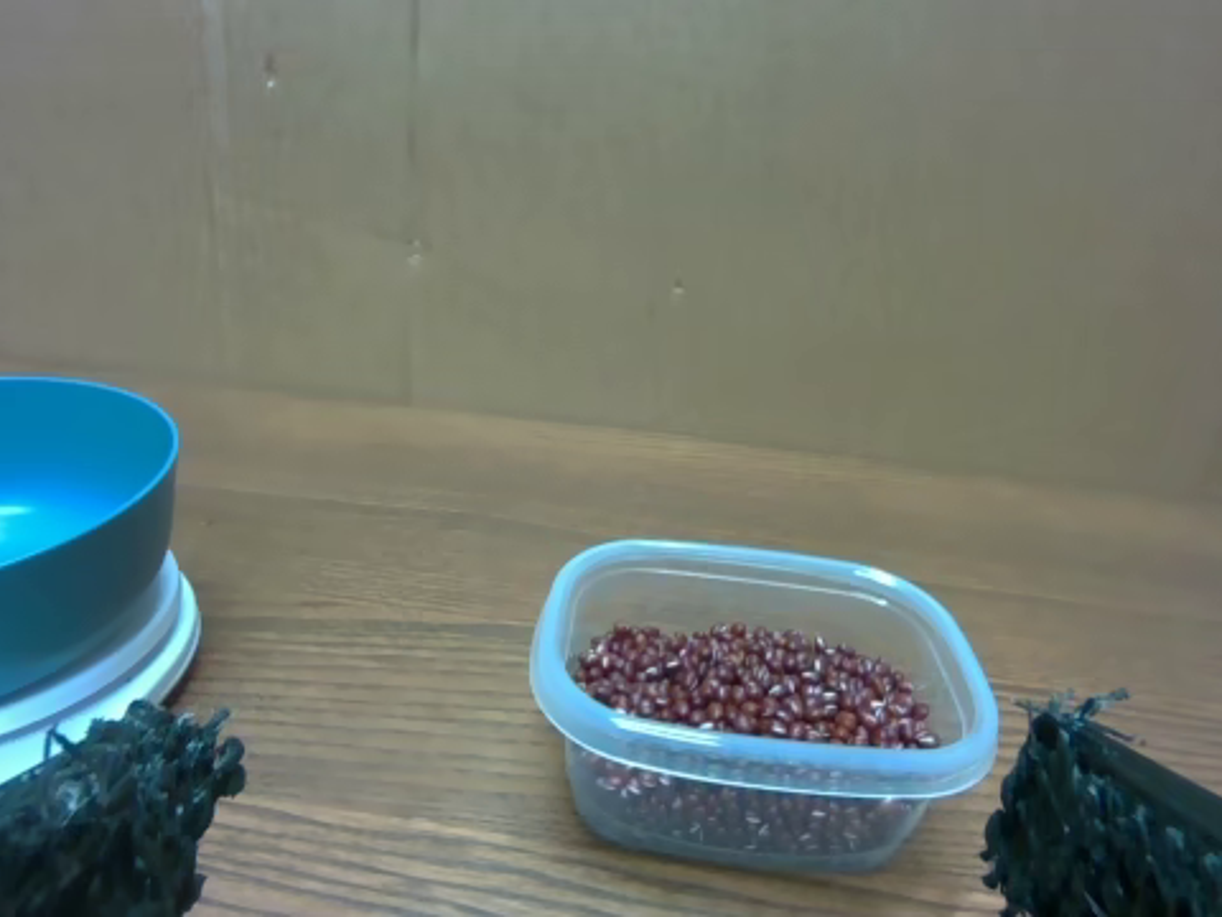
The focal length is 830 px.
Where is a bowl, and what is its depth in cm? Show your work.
Position in the image: (770, 803)
Edge pixels: (533, 684), (996, 735)
Apparent size = sqrt((996 - 533)^2 + (735 - 684)^2) = 466 px
Real size ≈ 14.7 cm
Distance = focal length * real size / apparent size = 830 * 14.7 / 466 = 26.2 cm
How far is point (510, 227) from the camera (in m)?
0.573
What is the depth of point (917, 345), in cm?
58.7
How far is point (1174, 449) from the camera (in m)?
0.606
